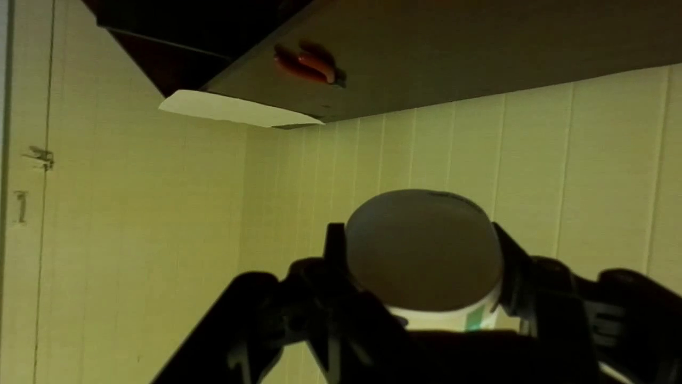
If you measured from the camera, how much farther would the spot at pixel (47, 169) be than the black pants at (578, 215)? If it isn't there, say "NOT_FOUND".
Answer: NOT_FOUND
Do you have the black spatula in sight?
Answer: No
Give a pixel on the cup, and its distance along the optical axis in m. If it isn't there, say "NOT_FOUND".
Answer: (424, 253), 0.146 m
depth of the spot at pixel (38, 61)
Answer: Approx. 1.039 m
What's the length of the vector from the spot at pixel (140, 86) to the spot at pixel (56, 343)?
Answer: Approx. 0.773 m
